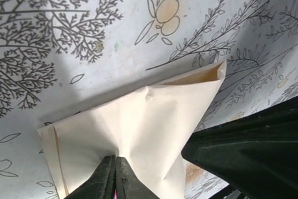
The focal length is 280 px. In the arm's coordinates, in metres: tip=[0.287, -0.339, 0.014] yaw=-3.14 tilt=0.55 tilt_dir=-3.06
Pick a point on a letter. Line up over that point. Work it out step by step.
Letter: at (133, 123)
Spot straight below the gripper: (111, 158)
Error right in the picture ≈ 0.011 m
Error up in the picture ≈ 0.024 m
Picture right, in the arm's axes = (cos(yaw), sin(yaw)) = (cos(-3.14), sin(-3.14)) = (-1.000, -0.002)
Picture up, in the arm's axes = (-sin(yaw), cos(yaw)) = (0.002, -1.000)
Move = error right × picture right + error up × picture up = 0.011 × (-1.000, -0.002) + 0.024 × (0.002, -1.000) = (-0.011, -0.024) m
Target = tip + move = (0.287, -0.339) + (-0.011, -0.024) = (0.276, -0.363) m
Length of the move = √((-0.011)² + (-0.024)²) = 0.026 m
Already lined up (within 0.02 m)? 0.026 ≥ 0.02, so no
